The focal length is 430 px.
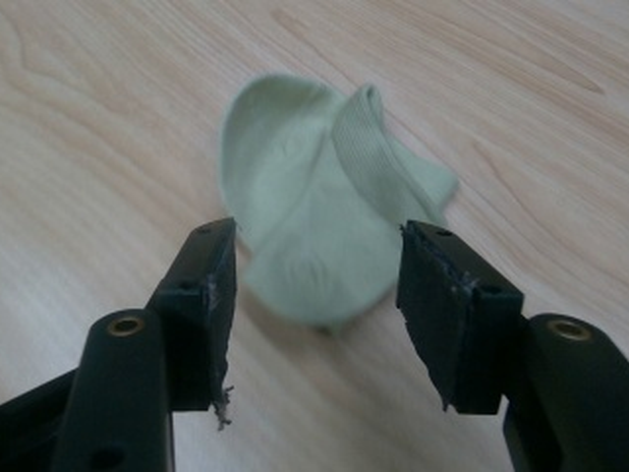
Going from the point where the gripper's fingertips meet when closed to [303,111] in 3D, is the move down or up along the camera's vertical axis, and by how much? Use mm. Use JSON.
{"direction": "up", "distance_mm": 60}

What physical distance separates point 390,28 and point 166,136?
120 mm

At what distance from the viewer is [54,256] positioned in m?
0.17

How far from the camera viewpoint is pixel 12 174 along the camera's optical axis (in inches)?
7.06

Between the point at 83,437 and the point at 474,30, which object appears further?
the point at 474,30

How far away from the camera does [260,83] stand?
0.17 m

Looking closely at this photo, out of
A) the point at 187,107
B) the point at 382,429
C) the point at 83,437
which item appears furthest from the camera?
the point at 187,107

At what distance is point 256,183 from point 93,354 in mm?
121

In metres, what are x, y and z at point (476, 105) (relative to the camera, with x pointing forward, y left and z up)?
(0.195, -0.071, 0.058)

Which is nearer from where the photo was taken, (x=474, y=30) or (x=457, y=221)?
(x=457, y=221)

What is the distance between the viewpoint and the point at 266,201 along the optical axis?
0.561 feet

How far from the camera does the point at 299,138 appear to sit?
0.18 m

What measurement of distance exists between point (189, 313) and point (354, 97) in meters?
0.13

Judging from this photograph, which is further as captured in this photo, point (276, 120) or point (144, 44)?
point (144, 44)

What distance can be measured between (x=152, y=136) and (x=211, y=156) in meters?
0.03

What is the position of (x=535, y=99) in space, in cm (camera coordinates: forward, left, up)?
(19.7, -9.7, 6.0)

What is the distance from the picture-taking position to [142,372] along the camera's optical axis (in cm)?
5.8

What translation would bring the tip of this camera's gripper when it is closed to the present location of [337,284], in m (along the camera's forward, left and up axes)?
(0.039, -0.009, -0.011)

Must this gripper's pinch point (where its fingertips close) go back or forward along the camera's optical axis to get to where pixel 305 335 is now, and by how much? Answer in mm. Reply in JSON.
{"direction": "forward", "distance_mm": 45}

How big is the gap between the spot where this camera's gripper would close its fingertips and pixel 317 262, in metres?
0.04

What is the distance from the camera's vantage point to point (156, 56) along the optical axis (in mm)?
204

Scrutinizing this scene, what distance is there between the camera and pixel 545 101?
19.7 cm

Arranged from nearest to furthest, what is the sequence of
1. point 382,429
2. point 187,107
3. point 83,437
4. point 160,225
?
point 83,437 → point 382,429 → point 160,225 → point 187,107

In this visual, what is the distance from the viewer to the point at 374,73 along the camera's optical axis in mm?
201

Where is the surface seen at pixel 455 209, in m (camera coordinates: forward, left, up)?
(0.176, -0.056, 0.011)

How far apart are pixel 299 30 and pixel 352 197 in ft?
0.33
